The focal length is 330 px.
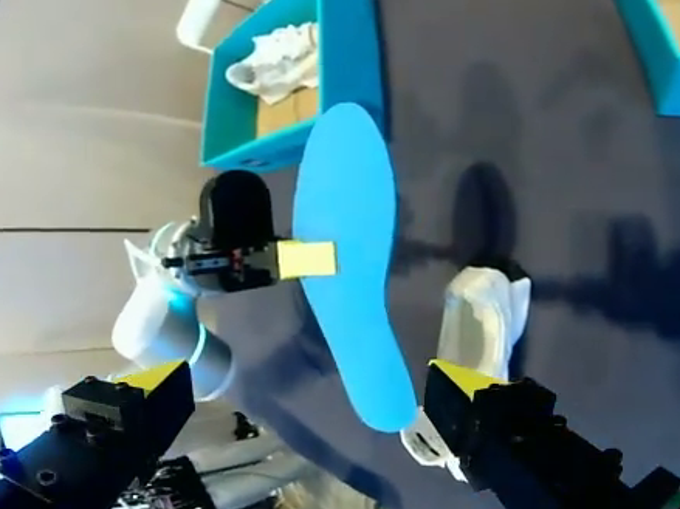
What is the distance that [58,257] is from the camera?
1.081m

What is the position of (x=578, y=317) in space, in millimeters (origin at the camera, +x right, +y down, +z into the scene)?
(281, 75, 302)

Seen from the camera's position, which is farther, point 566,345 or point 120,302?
point 120,302

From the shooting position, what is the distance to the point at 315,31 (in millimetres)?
469

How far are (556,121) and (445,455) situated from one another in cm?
38.3

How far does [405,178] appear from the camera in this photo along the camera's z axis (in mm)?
465

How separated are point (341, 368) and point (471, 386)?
0.548 ft

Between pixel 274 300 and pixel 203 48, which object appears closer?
pixel 274 300

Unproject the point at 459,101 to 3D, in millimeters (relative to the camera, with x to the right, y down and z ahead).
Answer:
(169, -209, 395)

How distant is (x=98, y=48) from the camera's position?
1065 mm

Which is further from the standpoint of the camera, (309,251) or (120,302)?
(120,302)

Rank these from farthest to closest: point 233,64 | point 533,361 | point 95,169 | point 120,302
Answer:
point 120,302 → point 95,169 → point 233,64 → point 533,361

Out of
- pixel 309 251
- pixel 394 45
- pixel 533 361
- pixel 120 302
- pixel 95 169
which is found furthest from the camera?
pixel 120 302

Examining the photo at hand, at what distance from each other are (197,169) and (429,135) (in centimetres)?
151.7

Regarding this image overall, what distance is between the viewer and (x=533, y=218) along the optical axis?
342mm

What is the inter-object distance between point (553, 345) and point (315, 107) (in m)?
0.561

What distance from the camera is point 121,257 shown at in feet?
4.330

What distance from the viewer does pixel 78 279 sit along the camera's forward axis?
119.1cm

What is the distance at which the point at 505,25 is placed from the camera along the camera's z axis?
32.6 cm

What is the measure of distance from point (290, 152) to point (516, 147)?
1.178 feet

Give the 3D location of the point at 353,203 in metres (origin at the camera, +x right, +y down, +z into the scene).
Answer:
(0.009, -0.033, 0.211)

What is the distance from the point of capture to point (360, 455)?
1.730 ft

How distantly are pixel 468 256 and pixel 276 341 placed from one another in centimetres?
46.4
